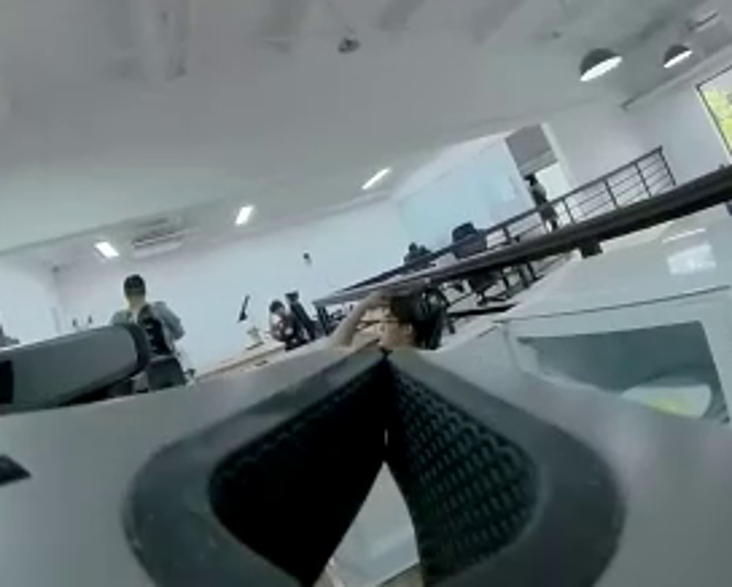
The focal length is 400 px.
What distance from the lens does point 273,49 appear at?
3874 mm

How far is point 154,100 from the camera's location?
3.568 meters

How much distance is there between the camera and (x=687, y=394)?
0.530 metres

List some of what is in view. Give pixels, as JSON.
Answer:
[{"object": "microwave", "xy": [690, 327]}]

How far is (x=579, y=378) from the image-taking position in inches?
26.24

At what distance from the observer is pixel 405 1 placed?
12.355 ft

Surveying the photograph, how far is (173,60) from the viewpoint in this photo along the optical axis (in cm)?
325.2

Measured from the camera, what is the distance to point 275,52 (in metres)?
3.883
